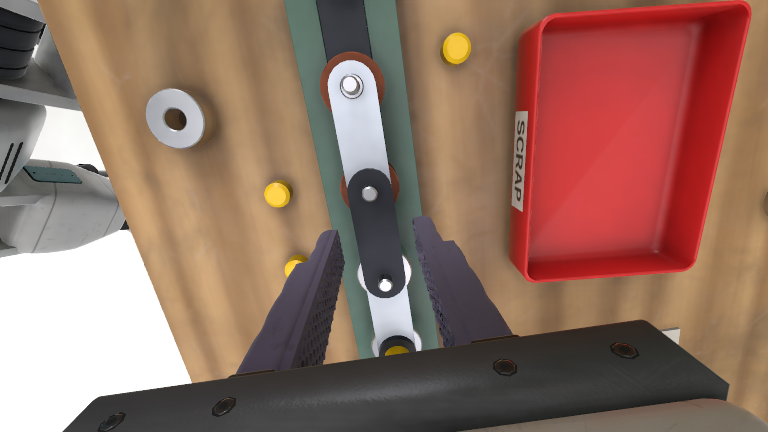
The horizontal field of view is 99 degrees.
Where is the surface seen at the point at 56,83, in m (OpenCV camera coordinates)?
(-0.438, -0.177, 0.440)

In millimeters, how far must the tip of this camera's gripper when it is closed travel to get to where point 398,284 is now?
41

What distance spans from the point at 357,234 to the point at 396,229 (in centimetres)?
2.6

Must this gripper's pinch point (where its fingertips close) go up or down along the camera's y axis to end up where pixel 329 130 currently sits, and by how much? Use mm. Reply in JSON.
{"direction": "up", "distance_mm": 76}

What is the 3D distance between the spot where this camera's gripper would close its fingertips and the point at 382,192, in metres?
0.031

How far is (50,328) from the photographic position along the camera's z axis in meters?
1.290

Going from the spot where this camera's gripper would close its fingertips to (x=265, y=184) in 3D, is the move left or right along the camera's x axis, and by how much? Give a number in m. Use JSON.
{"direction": "left", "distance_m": 0.089}

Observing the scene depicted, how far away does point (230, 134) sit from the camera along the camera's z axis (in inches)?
9.65

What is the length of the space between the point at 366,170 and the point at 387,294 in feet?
0.290

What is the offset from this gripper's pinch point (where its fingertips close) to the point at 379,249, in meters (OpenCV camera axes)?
(0.001, 0.007, 0.013)

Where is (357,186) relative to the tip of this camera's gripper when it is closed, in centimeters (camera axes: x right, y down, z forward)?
(-1.3, -3.4, 0.0)

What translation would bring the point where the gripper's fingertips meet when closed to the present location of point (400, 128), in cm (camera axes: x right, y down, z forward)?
(1.5, -7.7, 2.4)

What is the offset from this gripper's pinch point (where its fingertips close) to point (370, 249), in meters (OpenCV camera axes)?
(-0.005, 0.007, 0.013)

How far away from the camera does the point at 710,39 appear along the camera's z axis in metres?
0.221

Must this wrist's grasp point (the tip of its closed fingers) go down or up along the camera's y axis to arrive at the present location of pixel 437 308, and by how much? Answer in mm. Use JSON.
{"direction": "down", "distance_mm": 21}

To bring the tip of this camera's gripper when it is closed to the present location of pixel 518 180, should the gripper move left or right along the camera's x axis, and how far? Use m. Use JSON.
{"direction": "right", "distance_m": 0.102}

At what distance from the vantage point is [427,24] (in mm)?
227

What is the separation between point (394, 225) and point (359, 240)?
0.025m

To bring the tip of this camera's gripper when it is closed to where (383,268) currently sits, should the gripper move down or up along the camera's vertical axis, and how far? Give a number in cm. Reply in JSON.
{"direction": "down", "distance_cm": 2.0}

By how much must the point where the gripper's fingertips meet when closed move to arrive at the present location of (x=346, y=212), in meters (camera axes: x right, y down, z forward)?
(-0.025, -0.018, 0.041)
